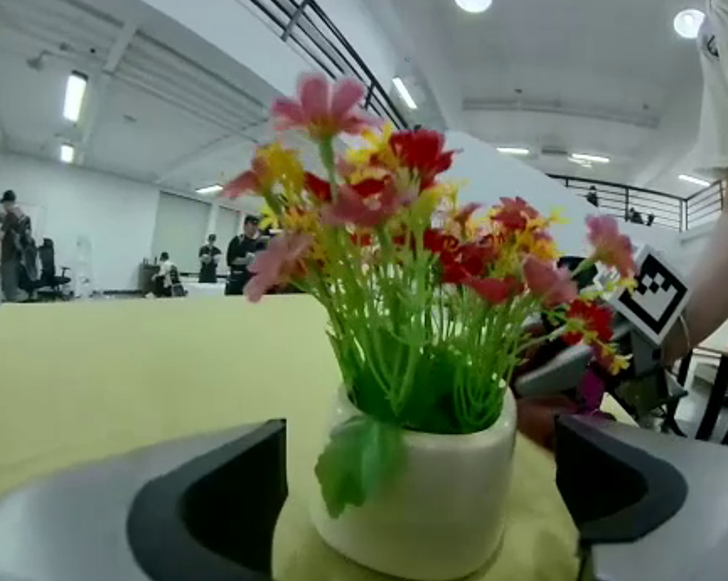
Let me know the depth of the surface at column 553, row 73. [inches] Around 131.6 inches.
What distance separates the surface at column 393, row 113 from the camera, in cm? Around 377.7 centimetres.
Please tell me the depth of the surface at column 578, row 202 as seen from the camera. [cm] Around 298.8 centimetres.
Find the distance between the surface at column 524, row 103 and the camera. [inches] Around 179.9 inches.
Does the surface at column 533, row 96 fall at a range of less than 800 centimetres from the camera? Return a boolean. True
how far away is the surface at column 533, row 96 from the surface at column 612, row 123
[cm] Around 219.8 centimetres.
